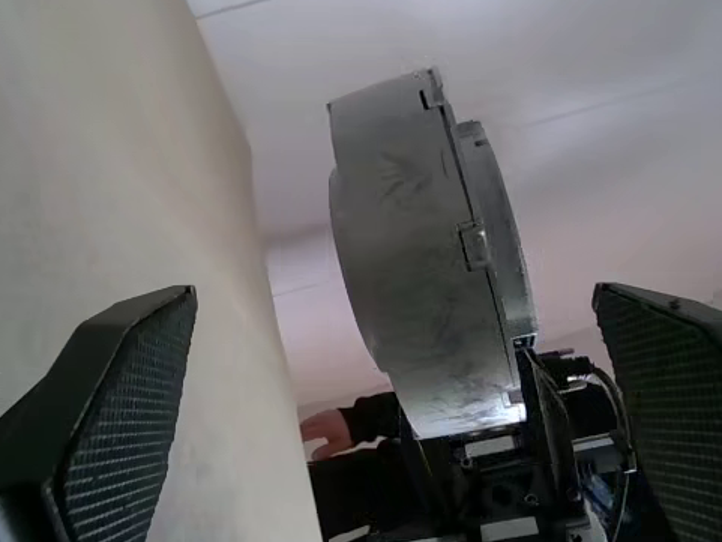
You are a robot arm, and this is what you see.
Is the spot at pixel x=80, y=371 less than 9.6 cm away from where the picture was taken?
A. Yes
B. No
A
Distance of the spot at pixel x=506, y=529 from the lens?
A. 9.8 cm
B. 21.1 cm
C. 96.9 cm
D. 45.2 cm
B
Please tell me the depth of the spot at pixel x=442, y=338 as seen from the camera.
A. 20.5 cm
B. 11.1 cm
B
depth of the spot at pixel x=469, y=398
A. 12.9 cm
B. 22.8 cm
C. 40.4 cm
A
